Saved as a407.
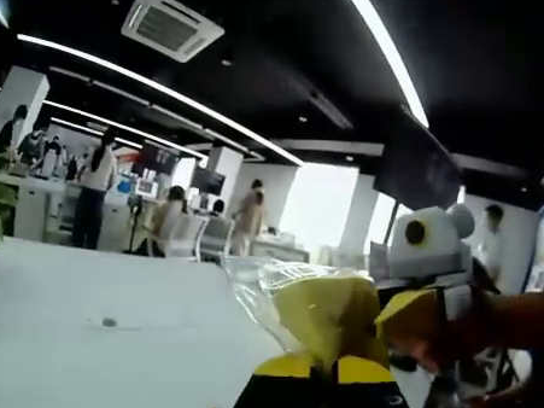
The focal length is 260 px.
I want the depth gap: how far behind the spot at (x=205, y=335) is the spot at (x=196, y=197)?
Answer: ~2.90 m
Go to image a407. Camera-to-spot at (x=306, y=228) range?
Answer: ~4.75 m
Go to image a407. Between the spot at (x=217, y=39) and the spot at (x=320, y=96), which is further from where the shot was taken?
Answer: the spot at (x=320, y=96)
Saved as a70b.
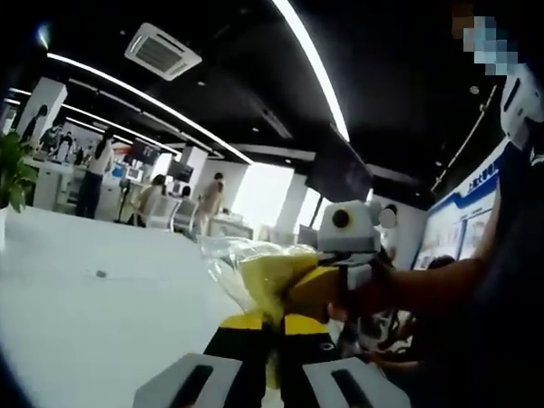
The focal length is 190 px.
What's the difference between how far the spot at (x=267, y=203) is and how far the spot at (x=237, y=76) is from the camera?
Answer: ~2.45 m
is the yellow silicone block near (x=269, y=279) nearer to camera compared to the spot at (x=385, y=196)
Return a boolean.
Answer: true
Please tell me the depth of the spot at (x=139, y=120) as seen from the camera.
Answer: ~4.11 m
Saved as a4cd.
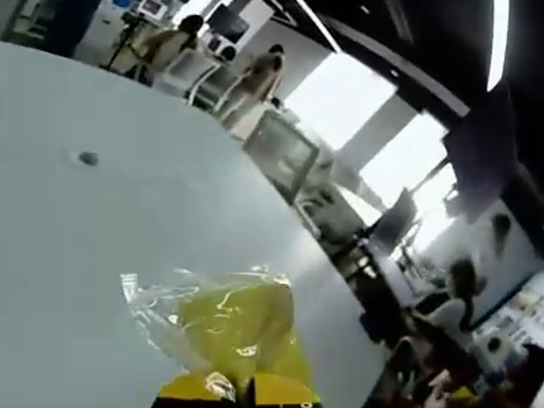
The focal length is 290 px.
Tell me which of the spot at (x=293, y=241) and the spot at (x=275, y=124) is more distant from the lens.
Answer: the spot at (x=275, y=124)
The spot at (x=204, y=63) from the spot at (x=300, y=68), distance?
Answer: ~2.91 m
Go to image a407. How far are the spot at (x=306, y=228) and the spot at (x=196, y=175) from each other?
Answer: ~2.34 m
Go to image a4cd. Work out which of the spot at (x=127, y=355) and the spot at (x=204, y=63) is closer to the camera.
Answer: the spot at (x=127, y=355)
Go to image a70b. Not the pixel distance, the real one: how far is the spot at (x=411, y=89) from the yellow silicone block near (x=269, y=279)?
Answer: ~2.36 m
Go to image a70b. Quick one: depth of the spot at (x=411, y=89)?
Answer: ~1.38 m
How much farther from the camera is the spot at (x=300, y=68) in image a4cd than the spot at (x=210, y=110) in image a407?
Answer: 0.89 m
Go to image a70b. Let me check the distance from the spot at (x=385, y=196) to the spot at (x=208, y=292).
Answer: ~3.83 m
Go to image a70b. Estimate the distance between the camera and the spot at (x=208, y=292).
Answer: ~0.58 m
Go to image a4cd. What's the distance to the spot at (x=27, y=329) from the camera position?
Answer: ~0.17 m
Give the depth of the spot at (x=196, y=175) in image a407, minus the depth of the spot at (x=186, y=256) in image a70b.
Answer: 2.58 m
